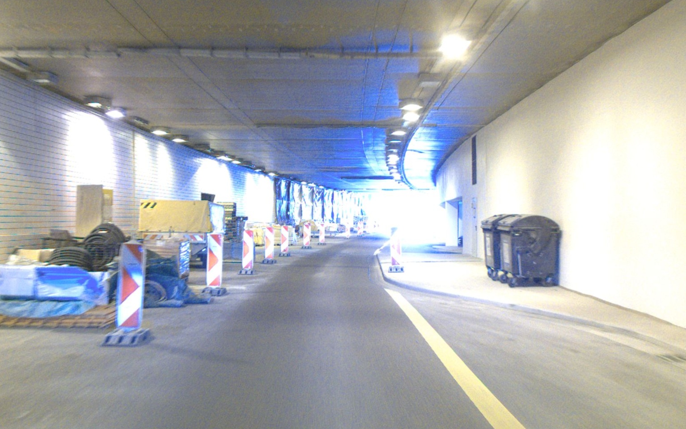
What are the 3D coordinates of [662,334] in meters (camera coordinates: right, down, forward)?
(4.11, 1.47, 9.46)

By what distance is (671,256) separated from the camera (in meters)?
10.4

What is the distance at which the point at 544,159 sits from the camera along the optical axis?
16804 millimetres

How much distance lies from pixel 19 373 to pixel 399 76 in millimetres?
10654

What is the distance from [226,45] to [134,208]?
1239 cm

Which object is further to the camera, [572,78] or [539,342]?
[572,78]

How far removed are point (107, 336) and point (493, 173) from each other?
16.0 m

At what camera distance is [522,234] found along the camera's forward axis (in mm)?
15215

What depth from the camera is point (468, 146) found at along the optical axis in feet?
91.9

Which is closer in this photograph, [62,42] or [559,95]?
[62,42]

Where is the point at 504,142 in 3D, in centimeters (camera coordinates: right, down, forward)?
(468, -198, 2115)

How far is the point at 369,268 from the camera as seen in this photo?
2286 cm

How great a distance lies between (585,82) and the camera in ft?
45.6

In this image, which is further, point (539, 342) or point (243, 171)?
point (243, 171)

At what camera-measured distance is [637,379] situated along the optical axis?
23.6ft

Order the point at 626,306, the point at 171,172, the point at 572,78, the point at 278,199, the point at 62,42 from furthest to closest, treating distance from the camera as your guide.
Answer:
the point at 278,199 > the point at 171,172 > the point at 572,78 > the point at 62,42 > the point at 626,306

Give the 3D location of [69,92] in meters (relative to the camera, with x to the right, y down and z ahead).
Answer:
(-6.82, -2.90, 17.75)

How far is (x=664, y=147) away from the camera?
1055 centimetres

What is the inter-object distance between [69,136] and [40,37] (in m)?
6.52

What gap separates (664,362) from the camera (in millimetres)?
8117

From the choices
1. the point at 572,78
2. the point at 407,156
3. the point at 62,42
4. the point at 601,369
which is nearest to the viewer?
the point at 601,369

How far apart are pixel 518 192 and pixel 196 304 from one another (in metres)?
9.99

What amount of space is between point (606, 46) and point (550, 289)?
471 cm
